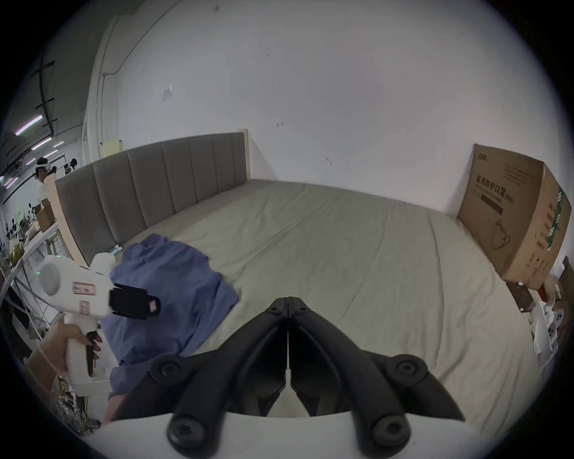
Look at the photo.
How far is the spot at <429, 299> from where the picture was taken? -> Around 283 millimetres.
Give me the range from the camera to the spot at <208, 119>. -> Around 1118 millimetres.
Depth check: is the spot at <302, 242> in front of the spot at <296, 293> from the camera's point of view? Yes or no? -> No.
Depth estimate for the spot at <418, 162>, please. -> Around 720 millimetres.
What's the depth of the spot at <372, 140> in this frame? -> Around 788 millimetres.
